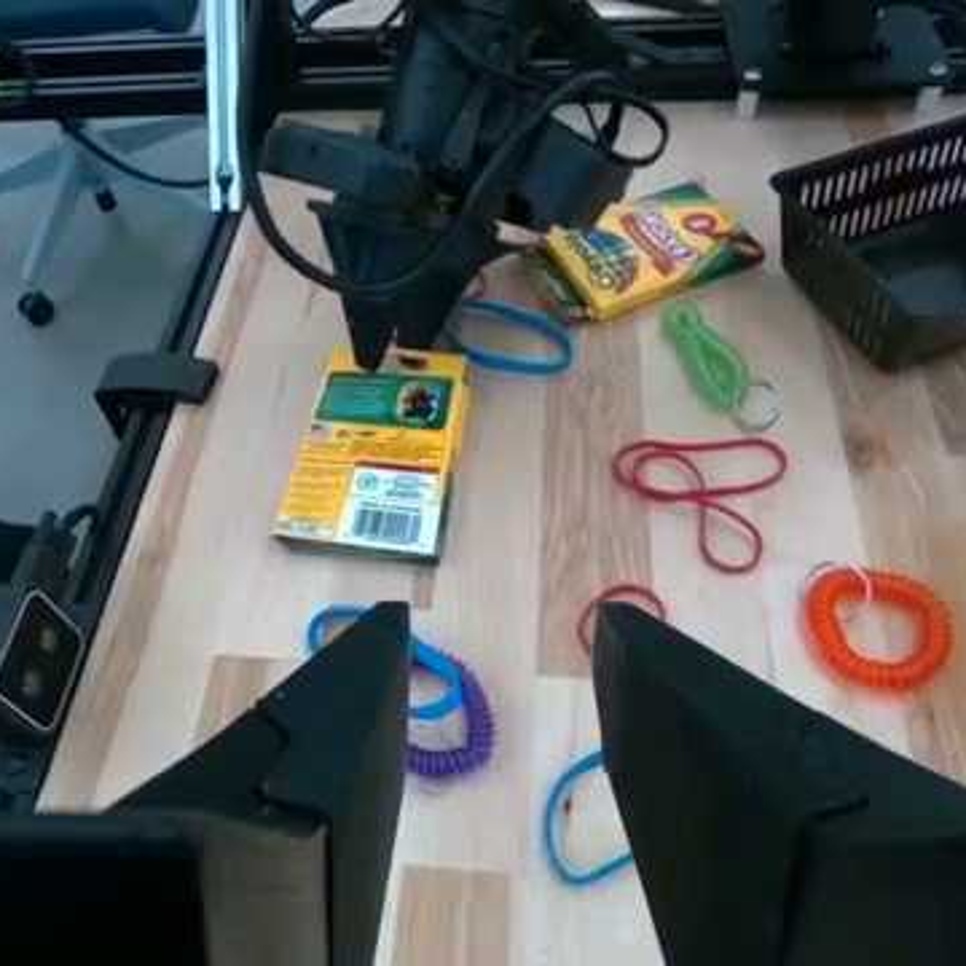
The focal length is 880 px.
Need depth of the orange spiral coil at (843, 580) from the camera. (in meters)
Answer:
Maybe 0.347 meters.
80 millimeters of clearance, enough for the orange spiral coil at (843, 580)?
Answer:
Yep
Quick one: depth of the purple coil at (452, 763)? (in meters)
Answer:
The purple coil at (452, 763) sits about 0.320 meters away.
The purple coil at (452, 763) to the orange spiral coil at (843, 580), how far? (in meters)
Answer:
Best guess: 0.172 meters.
